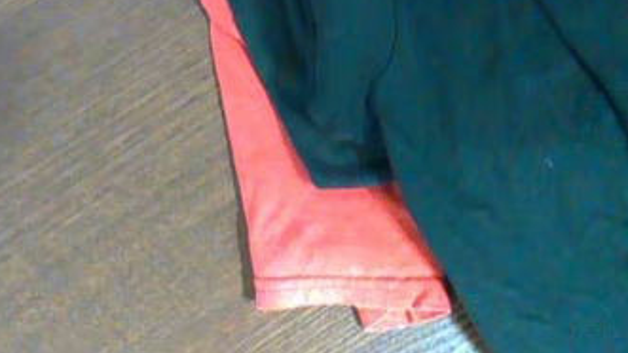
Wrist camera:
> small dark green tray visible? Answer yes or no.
no
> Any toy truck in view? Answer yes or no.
no
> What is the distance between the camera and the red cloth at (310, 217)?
11.9in
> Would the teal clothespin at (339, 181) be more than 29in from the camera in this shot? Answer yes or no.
not visible
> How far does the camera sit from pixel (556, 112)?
11.3in
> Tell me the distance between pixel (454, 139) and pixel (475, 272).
2.5in
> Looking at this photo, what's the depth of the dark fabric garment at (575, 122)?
11.3in
